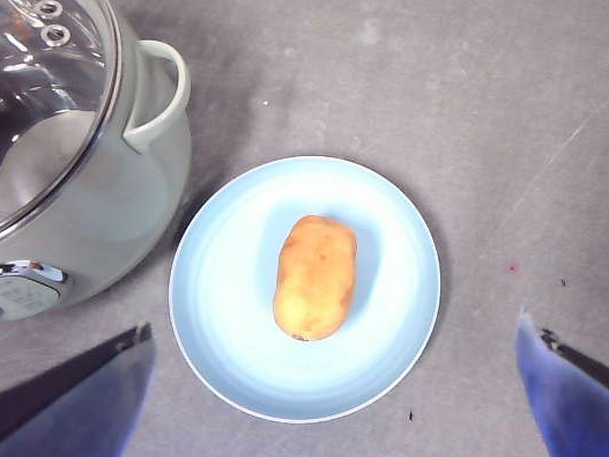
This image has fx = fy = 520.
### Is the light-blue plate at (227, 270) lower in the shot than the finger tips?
no

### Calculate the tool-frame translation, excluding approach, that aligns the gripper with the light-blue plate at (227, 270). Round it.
9 cm to the left; 10 cm down

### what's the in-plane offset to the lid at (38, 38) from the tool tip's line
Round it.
23 cm to the left; 7 cm up

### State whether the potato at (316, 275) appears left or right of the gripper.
left

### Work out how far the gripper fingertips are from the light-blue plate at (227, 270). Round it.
29 cm

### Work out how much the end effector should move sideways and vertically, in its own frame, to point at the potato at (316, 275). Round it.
2 cm to the left; 8 cm down

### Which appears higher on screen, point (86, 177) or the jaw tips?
point (86, 177)

